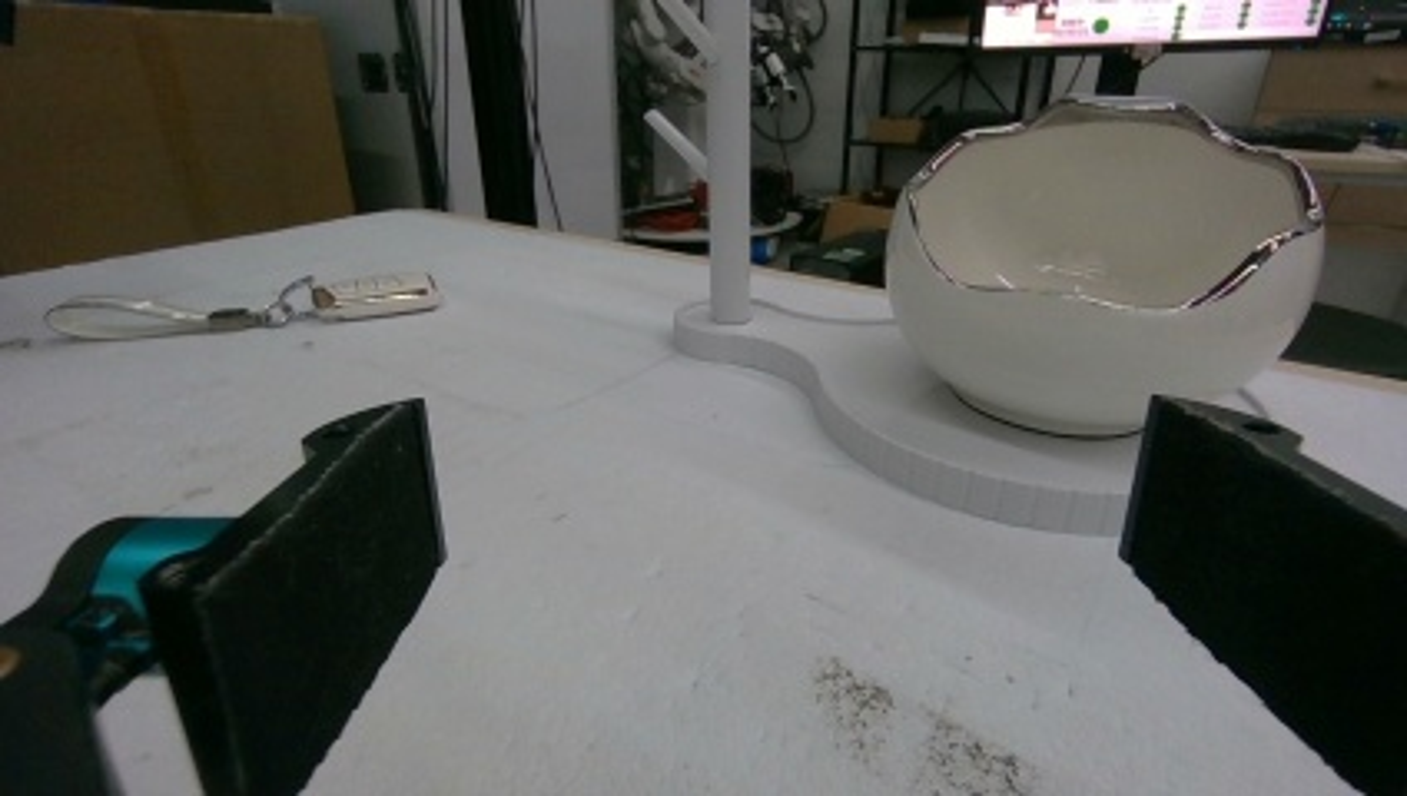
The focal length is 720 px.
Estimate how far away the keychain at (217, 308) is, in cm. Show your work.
Actual size ~ 21.6 cm
Edge pixels: (48, 324), (434, 288)
Size in the image = sqrt((434 - 48)**2 + (324 - 288)**2) = 388 px
Depth = focal length * actual size / size in the image = 720 * 21.6 / 388 = 40.1 cm
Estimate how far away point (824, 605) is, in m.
0.191
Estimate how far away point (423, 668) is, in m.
0.172
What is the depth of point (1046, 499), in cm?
22.0
